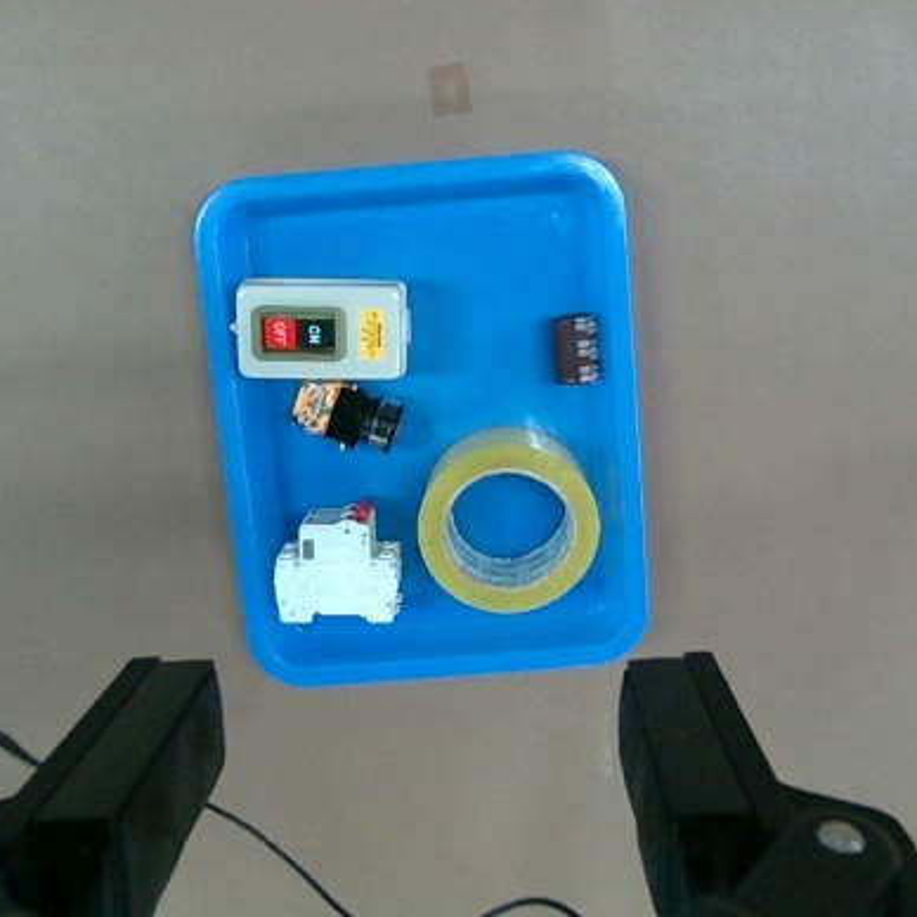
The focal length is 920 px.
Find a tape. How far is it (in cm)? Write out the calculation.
Pixel: (516, 584)
Edge pixels: (509, 428), (509, 613)
Size in the image = 613 − 428 = 185 px
Real size ≈ 11.6 cm
Distance from the camera = focal length × real size ÷ size in the image = 920 × 11.6 ÷ 185 = 57.7 cm
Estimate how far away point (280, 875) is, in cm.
66.4
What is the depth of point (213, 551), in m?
0.623
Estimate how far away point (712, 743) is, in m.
0.159
